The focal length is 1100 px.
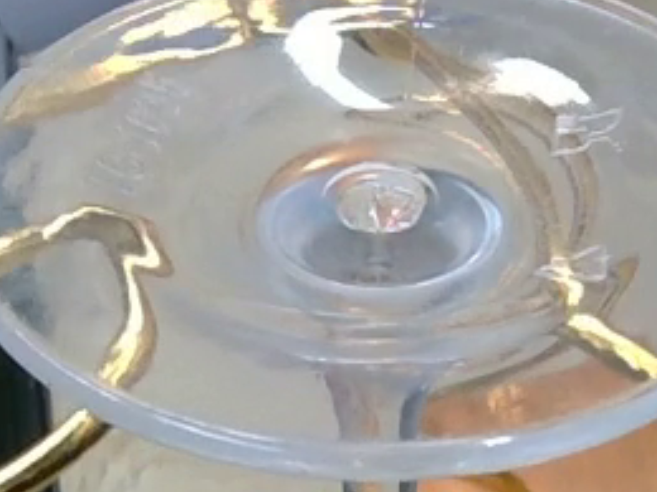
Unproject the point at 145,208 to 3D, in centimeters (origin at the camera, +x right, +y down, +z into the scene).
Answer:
(-1.7, -0.3, 10.4)

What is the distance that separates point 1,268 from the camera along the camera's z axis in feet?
0.319

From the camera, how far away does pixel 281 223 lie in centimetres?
10.3

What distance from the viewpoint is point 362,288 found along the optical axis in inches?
3.81

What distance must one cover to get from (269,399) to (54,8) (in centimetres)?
72.8

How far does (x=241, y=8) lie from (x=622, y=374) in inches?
2.35

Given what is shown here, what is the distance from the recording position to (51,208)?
103mm

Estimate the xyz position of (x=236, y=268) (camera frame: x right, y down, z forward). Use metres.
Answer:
(-0.008, 0.002, 0.099)

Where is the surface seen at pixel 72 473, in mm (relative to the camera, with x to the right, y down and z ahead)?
(-123, 109, 525)

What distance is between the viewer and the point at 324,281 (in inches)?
3.85

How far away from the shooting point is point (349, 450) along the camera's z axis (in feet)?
0.278

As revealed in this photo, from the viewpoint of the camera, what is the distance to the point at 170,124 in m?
0.112

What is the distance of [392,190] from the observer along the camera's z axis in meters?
0.105

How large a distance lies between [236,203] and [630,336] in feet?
0.126

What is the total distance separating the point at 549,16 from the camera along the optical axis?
0.116m
